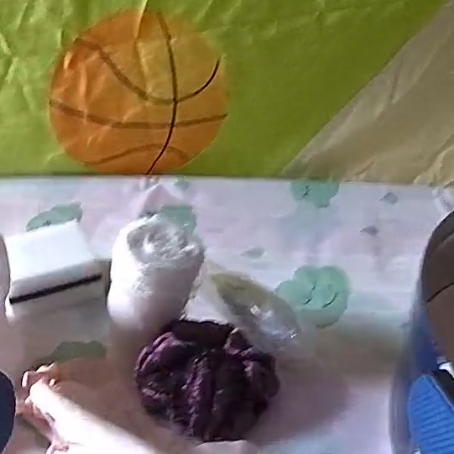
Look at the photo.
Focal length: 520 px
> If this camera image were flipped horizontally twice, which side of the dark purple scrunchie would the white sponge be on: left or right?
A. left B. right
A
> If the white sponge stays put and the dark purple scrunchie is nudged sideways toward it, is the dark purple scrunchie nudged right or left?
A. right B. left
B
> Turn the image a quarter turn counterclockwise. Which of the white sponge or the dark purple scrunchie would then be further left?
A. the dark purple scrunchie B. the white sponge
B
